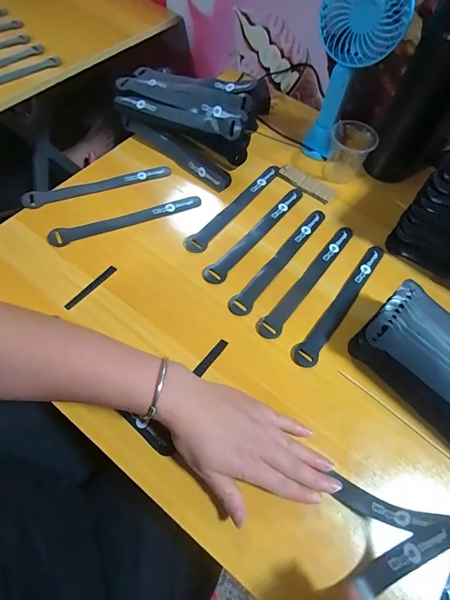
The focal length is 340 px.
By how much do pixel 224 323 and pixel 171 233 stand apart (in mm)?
147

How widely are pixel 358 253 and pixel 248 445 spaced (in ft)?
0.967

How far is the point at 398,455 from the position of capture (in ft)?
1.100

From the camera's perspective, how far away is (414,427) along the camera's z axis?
0.353m

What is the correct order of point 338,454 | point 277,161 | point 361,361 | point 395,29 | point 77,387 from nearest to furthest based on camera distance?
point 77,387
point 338,454
point 361,361
point 395,29
point 277,161

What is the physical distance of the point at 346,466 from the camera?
321 mm

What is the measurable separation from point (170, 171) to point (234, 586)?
0.791 m

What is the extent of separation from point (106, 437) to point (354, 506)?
9.30 inches

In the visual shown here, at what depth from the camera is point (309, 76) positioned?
620 mm

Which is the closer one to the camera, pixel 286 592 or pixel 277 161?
pixel 286 592

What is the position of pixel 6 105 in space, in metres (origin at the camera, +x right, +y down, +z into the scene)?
(-0.338, -0.301, 0.522)

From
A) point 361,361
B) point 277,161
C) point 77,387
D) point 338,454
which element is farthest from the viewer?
point 277,161

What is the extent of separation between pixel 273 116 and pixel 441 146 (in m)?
0.272

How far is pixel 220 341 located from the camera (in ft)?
1.229

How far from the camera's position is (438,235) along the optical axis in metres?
0.420

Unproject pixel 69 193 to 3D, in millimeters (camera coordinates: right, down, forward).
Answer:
(-218, -149, 472)

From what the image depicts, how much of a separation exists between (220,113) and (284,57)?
11.22 inches

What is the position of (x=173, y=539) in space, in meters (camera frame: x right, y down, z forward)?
(-0.051, 0.237, 0.333)

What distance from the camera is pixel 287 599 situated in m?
0.275

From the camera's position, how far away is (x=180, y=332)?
380 mm

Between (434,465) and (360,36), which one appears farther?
(360,36)

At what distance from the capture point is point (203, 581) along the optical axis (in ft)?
1.037

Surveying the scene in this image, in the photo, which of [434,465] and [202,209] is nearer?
[434,465]
